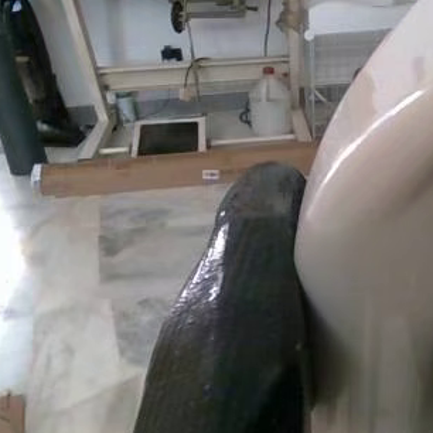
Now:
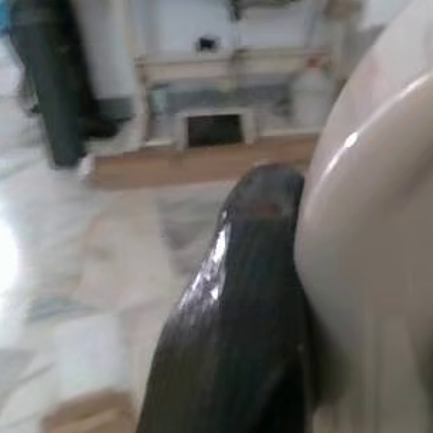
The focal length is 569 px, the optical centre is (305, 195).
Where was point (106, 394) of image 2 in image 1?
[3, 396]
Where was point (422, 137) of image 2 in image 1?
moved
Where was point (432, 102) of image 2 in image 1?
moved
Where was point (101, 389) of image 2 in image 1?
out of view
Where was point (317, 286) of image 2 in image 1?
on the gripper
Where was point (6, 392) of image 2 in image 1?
out of view
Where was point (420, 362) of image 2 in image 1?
on the gripper
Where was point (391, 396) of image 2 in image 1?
on the gripper
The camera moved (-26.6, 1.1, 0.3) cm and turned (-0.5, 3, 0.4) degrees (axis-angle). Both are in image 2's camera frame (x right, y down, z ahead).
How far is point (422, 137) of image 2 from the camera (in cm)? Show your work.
Match in image 1: it moved, so can't triangulate
Estimated depth ≈ 8.6 cm
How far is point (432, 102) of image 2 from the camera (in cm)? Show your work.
Match in image 1: it moved, so can't triangulate
Estimated depth ≈ 8.7 cm
